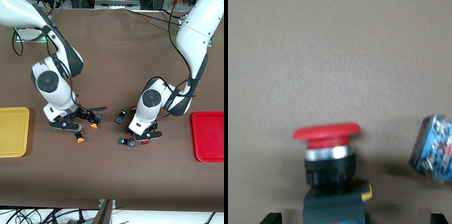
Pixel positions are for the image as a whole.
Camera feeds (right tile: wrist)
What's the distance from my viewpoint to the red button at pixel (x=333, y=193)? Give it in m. 0.139 m
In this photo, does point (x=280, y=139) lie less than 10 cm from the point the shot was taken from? Nope
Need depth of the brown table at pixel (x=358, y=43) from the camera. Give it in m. 0.171 m
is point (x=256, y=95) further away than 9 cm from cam Yep
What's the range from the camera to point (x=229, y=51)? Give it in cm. 17.9 cm
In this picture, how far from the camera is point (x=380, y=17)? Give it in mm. 172 mm
